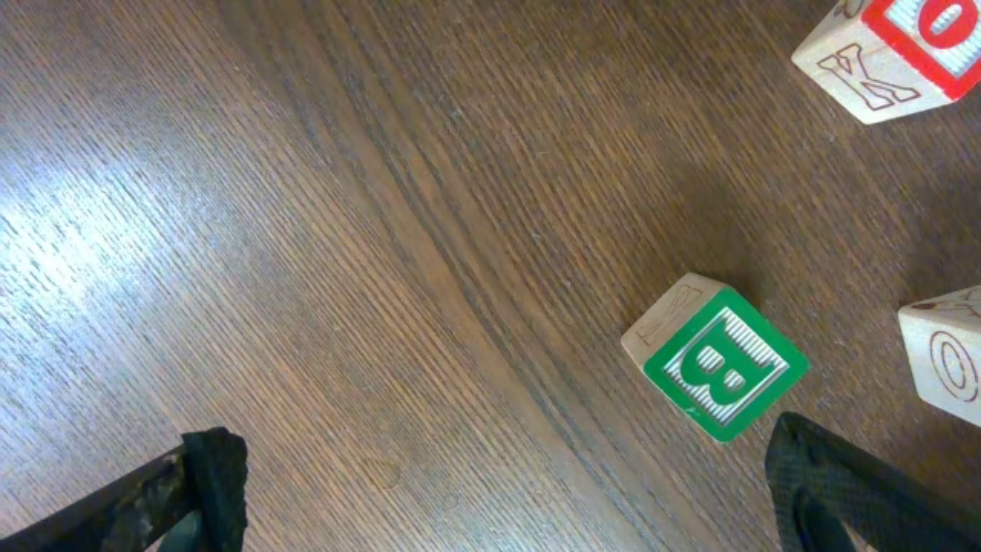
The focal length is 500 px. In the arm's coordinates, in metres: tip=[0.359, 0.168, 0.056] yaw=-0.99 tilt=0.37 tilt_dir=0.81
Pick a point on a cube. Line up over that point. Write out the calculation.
Cube: pixel (938, 321)
Spot straight below the gripper: (506, 363)
Gap right in the picture: about 0.119 m
Gap up in the picture: about 0.020 m
Picture right, in the arm's axes = (cos(yaw), sin(yaw)) = (cos(-0.99), sin(-0.99)) = (0.549, -0.836)
Picture up, in the arm's axes = (-sin(yaw), cos(yaw)) = (0.836, 0.549)
Move = gap right * picture right + gap up * picture up = 0.119 * (0.549, -0.836) + 0.020 * (0.836, 0.549) = (0.082, -0.089) m
Goal = tip + move = (0.359, 0.168) + (0.082, -0.089) = (0.441, 0.079) m
Length of the move = sqrt(0.082^2 + (-0.089)^2) = 0.121 m
Lined up to begin with (within 0.02 m)? 0.121 >= 0.02, so no
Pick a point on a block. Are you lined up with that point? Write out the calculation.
Block: pixel (702, 344)
Spot straight below the gripper: (506, 363)
Gap right in the picture: about 0.050 m
Gap up in the picture: about 0.015 m
Picture right, in the arm's axes = (cos(yaw), sin(yaw)) = (cos(-0.99), sin(-0.99)) = (0.549, -0.836)
Picture up, in the arm's axes = (-sin(yaw), cos(yaw)) = (0.836, 0.549)
Move = gap right * picture right + gap up * picture up = 0.050 * (0.549, -0.836) + 0.015 * (0.836, 0.549) = (0.040, -0.034) m
Goal = tip + move = (0.359, 0.168) + (0.040, -0.034) = (0.399, 0.134) m
Length of the move = sqrt(0.040^2 + (-0.034)^2) = 0.052 m
Lined up (within 0.02 m)? 0.052 >= 0.02, so no
